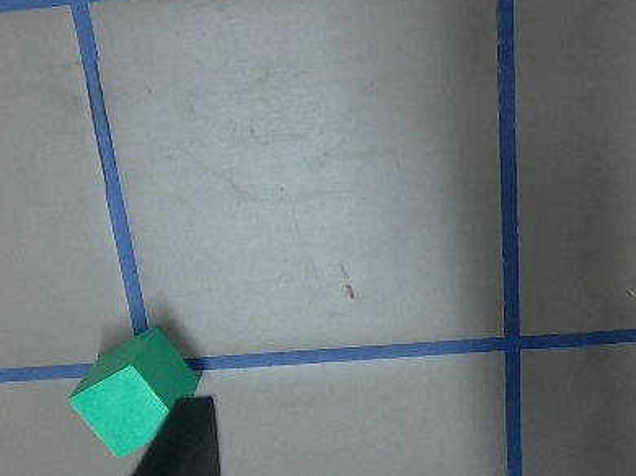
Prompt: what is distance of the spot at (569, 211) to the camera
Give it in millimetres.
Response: Approx. 447 mm

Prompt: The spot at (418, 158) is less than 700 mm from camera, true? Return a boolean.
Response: True

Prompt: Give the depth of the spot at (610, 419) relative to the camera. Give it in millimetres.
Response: Approx. 493 mm

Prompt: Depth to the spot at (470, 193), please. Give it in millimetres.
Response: Approx. 449 mm

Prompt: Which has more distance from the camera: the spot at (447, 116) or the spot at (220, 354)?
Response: The spot at (220, 354)

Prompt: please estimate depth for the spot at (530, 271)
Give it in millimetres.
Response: Approx. 463 mm

